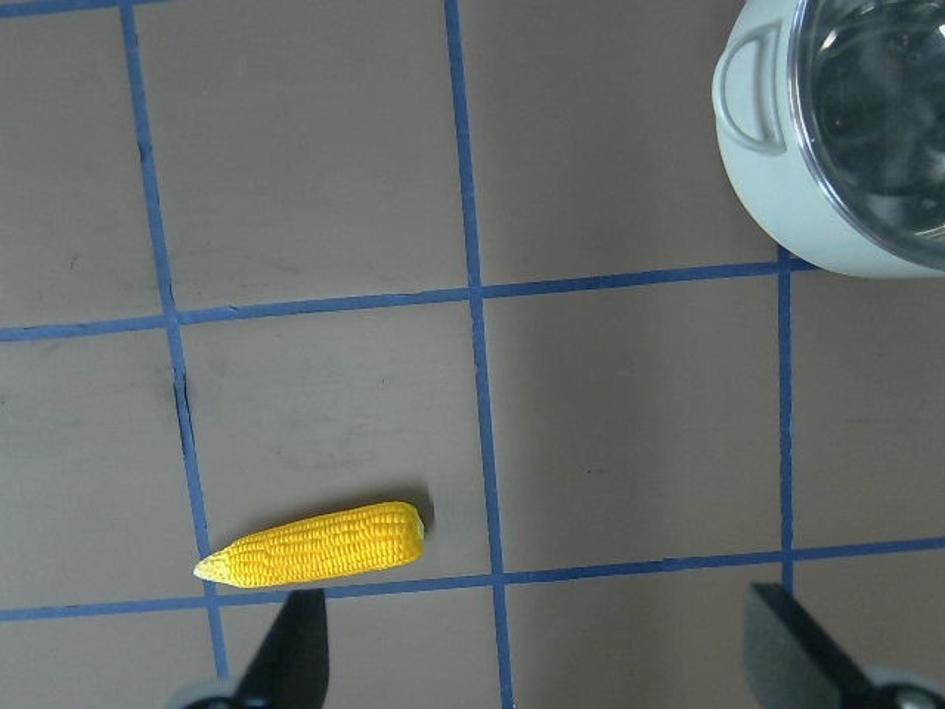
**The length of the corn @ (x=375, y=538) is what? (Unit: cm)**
18.5cm

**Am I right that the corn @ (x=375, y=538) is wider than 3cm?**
Yep

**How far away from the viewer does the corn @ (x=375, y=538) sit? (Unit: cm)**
51.0cm

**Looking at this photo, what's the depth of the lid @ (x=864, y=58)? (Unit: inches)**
18.2in

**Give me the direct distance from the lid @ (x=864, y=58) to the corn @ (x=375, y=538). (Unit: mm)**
482mm

